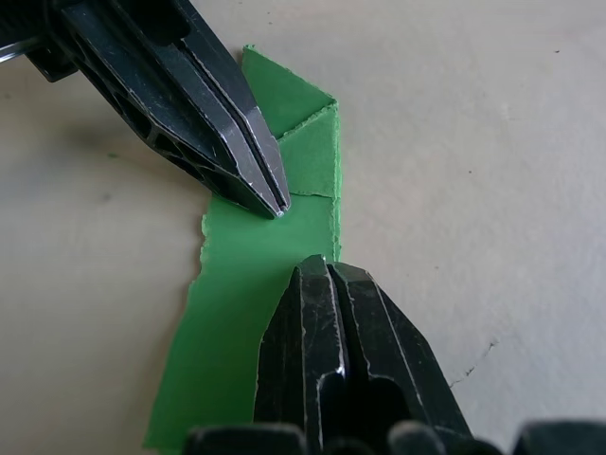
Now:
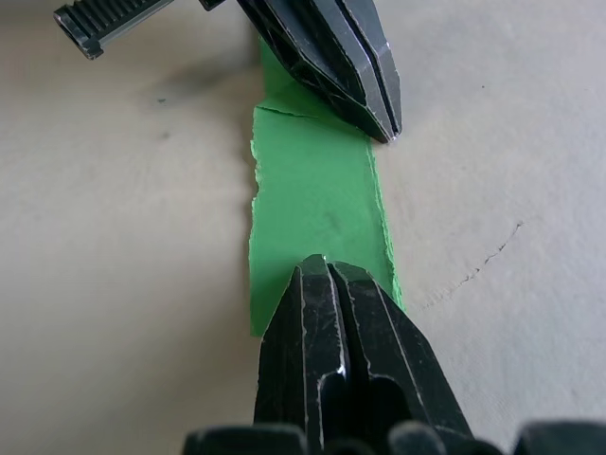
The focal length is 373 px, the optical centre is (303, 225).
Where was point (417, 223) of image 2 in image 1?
hidden
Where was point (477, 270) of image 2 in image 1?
hidden
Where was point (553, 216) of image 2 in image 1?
[532, 338]
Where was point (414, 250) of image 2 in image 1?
hidden
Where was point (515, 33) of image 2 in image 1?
[509, 120]
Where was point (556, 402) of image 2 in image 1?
out of view
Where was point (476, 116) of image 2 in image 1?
[458, 209]
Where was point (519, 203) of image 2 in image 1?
[495, 318]
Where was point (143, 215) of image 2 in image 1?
[60, 292]
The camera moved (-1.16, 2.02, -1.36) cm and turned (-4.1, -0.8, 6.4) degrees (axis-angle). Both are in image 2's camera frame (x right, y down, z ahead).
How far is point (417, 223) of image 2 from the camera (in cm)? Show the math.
Same point in image 1: hidden, so can't triangulate
Estimated depth: about 11.7 cm
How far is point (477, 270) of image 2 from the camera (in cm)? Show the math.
Same point in image 1: hidden, so can't triangulate
Estimated depth: about 11.1 cm
